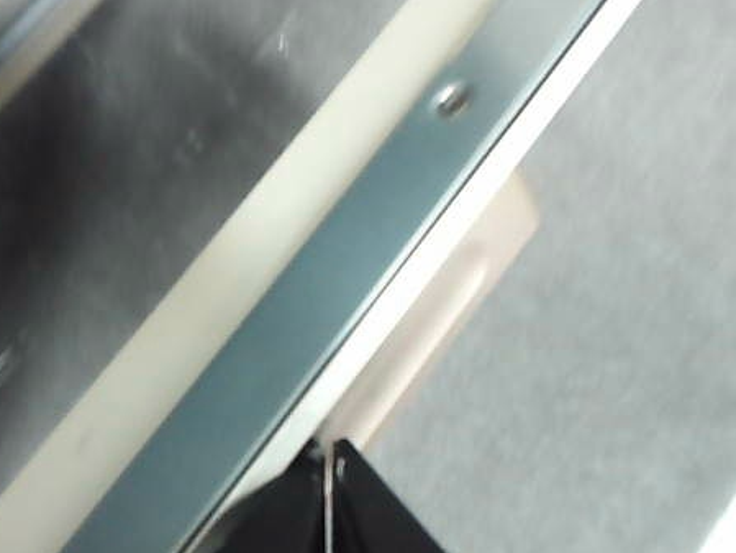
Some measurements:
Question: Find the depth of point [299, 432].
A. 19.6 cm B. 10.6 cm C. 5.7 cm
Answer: B

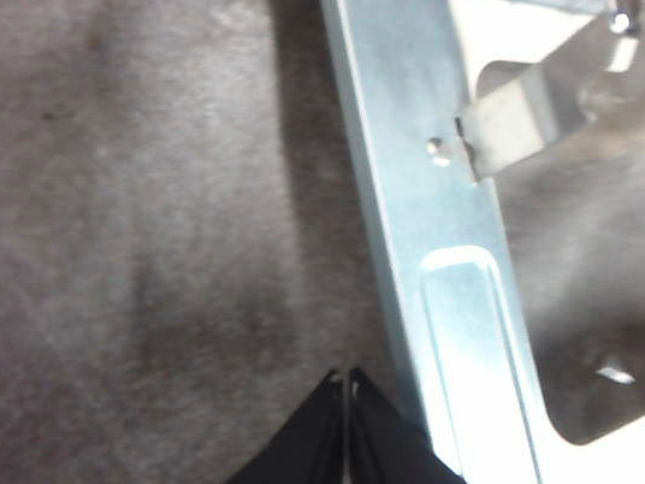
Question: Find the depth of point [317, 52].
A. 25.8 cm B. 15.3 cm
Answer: B

